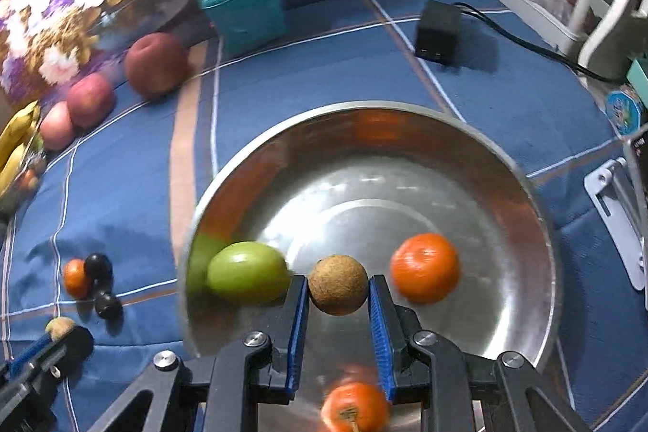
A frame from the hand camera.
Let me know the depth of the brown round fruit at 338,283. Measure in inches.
4.3 inches
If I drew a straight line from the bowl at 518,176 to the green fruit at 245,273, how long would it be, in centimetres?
17.8 centimetres
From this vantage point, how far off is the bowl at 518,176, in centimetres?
16.1 centimetres
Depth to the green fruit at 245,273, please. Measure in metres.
0.160 metres
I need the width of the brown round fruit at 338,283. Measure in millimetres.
24 millimetres
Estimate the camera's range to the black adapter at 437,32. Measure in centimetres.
22.0 centimetres
